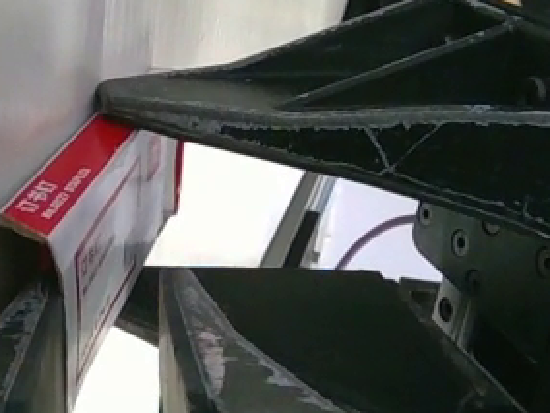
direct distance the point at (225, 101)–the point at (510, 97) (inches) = 2.2
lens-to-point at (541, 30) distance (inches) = 6.4
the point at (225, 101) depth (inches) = 6.1
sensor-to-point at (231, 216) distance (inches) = 13.4
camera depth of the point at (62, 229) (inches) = 5.2
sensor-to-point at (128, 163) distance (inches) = 6.4
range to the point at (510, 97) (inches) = 6.7
